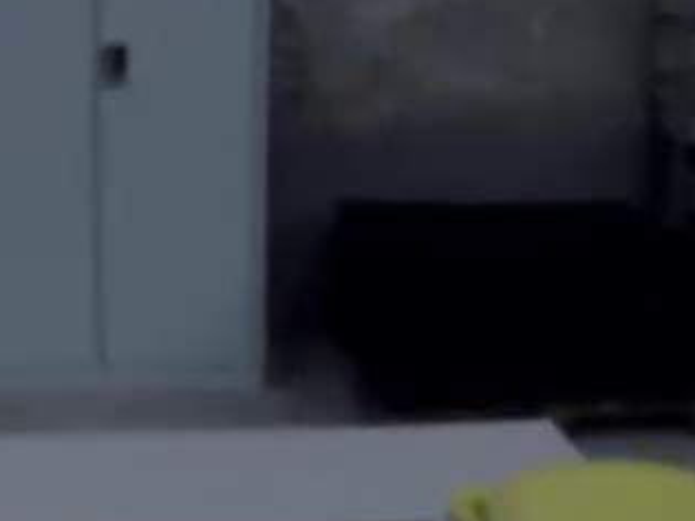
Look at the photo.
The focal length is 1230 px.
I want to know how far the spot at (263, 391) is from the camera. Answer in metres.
3.59
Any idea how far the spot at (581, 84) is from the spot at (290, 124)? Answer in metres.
0.98
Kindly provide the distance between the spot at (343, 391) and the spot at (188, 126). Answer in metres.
0.90
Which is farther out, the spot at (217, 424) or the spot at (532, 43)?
spot at (532, 43)
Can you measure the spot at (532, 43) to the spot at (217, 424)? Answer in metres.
1.65
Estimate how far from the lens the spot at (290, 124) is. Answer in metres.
3.88
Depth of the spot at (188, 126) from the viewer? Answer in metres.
3.43
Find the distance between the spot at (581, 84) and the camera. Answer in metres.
3.99
